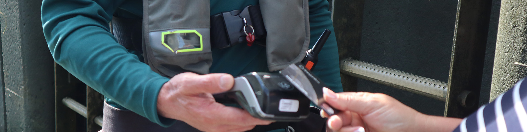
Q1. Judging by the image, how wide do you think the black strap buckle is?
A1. Probably around 0.054 m.

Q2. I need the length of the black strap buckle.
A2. 0.088 m.

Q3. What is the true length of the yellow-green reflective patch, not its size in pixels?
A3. I'd say 0.063 m.

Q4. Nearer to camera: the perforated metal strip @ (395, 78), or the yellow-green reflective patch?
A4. The yellow-green reflective patch.

